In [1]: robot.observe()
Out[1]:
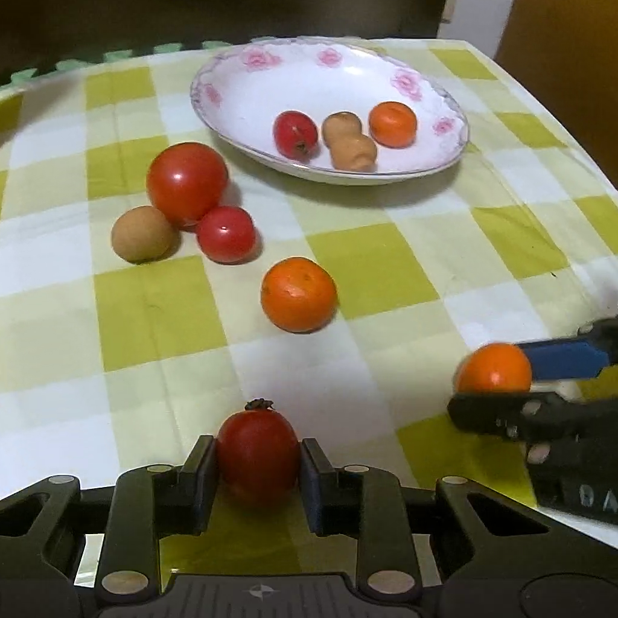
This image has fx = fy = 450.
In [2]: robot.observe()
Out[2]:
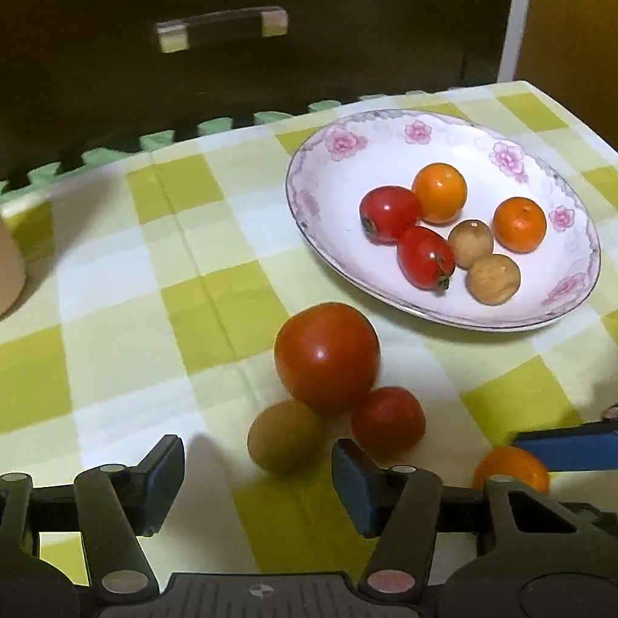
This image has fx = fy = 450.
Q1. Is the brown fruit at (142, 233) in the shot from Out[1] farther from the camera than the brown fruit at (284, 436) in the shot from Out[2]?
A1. Yep.

